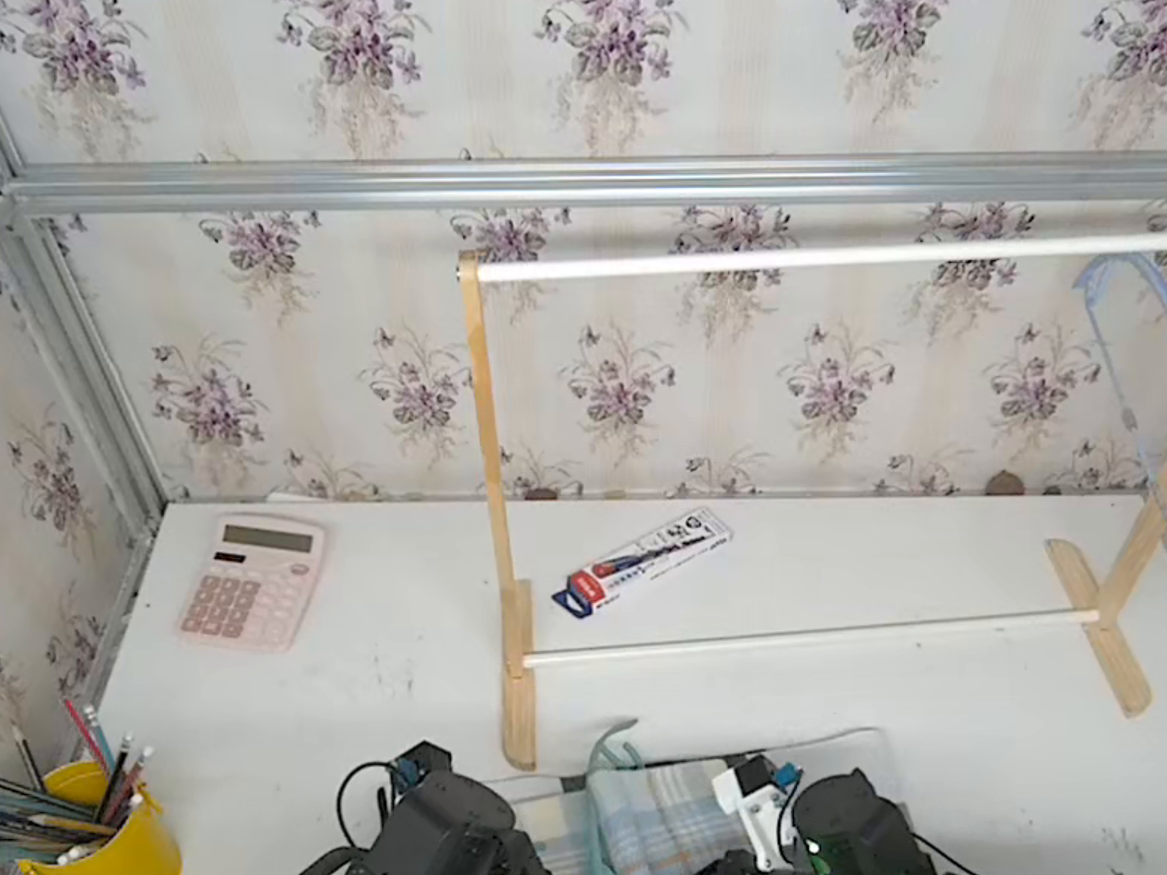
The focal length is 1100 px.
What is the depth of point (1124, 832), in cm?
97.7
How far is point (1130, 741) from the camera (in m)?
1.04
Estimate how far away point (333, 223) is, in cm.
103.9
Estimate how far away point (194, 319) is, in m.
1.10
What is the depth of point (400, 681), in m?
1.08
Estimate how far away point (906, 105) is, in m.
0.95
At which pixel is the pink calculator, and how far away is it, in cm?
(251, 584), 113.1 cm
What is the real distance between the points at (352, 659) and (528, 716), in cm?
19.6
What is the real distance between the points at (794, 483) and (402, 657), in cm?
48.8
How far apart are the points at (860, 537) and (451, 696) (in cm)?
47.5
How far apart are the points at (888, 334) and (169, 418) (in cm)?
77.3
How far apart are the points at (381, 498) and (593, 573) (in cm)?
28.7
